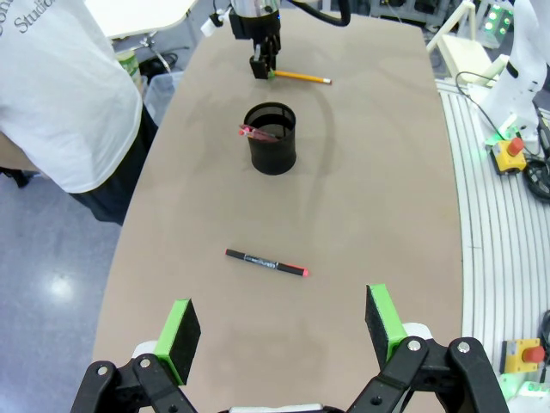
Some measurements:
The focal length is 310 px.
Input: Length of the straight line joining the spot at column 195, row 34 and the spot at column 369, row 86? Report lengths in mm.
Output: 849 mm
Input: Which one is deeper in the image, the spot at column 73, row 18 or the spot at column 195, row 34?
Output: the spot at column 195, row 34
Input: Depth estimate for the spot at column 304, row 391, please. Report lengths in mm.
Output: 407 mm
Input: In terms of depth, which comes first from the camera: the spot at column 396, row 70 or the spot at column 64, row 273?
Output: the spot at column 396, row 70
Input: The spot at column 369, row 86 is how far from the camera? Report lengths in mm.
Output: 626 mm
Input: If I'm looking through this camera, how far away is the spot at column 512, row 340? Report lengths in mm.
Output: 514 mm
